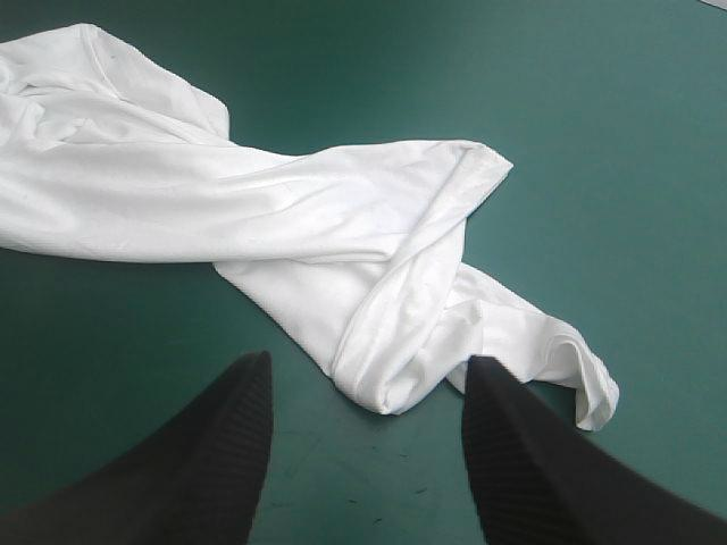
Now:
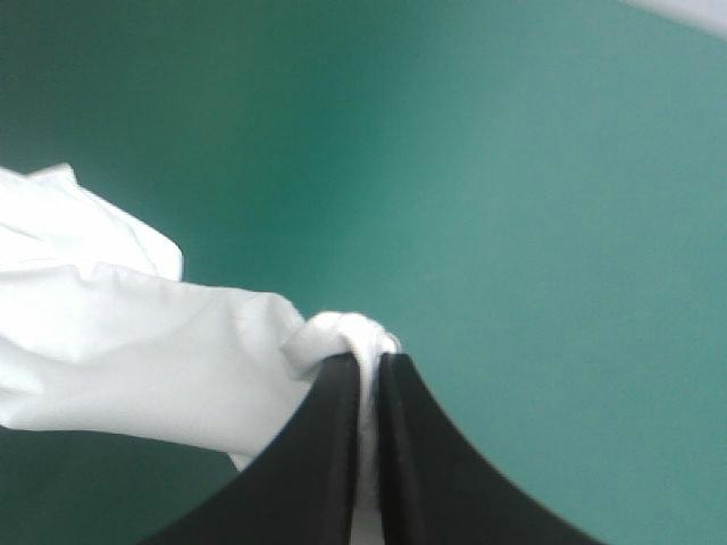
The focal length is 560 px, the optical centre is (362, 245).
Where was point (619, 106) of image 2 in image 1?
[588, 15]
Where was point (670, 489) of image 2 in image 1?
[643, 296]
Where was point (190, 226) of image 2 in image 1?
[229, 90]
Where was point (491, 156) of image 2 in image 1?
[487, 47]
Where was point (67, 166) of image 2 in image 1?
[116, 38]
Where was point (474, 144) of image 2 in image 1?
[472, 38]
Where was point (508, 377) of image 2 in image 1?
[507, 212]
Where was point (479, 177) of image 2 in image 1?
[478, 63]
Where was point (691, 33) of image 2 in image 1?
out of view
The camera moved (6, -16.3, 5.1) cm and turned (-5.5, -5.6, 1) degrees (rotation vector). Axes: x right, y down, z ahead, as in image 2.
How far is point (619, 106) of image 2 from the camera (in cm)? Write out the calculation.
Same point in image 1: (588, 15)
Lens distortion: small
Corrected for the turn = (588, 15) rotated by (5.5, 5.6, -1) degrees = (662, -68)
Parallax in y = -68 - 106 = -174 px
Pixels from centre = -68 - 245 = -313 px
Depth = (focal length · move down - pixels from centre · move ahead) / parallax = (560 · (-16.3) - (-313) · 5.1) / (-174) = (-9128 - (-1596.3)) / (-174) = -7531.7 / (-174) = 43.3 cm
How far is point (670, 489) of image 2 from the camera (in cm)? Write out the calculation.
Same point in image 1: (643, 296)
Lens distortion: small
Corrected for the turn = (643, 296) rotated by (5.5, 5.6, -1) degrees = (714, 238)
Parallax in y = 238 - 489 = -251 px
Pixels from centre = 238 - 245 = -7 px
Depth = (focal length · move down - pixels from centre · move ahead) / parallax = (560 · (-16.3) - (-7) · 5.1) / (-251) = (-9128 - (-35.7)) / (-251) = -9092.3 / (-251) = 36.2 cm
